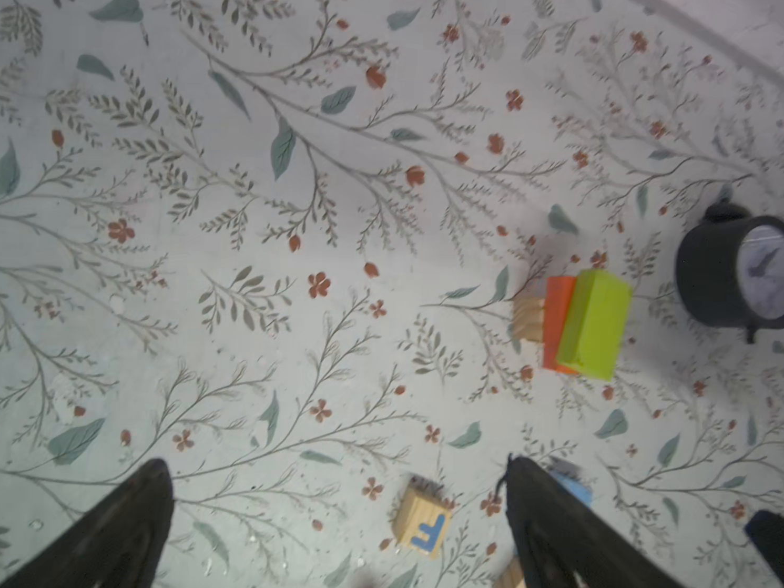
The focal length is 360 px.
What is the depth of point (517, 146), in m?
0.29
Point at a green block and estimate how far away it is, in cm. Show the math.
Position in the image: (601, 296)
Edge pixels: (582, 373), (608, 272)
Apparent size = √((608 - 582)² + (373 - 272)²) = 104 px
Real size ≈ 6.2 cm
Depth = focal length × real size / apparent size = 360 × 6.2 / 104 = 21.5 cm
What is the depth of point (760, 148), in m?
0.34
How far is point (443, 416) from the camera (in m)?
0.26
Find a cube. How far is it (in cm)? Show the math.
Position in the image: (419, 524)
Edge pixels: (398, 511), (445, 532)
Apparent size = √((445 - 398)² + (532 - 511)²) = 51 px
Real size ≈ 3.4 cm
Depth = focal length × real size / apparent size = 360 × 3.4 / 51 = 24.0 cm
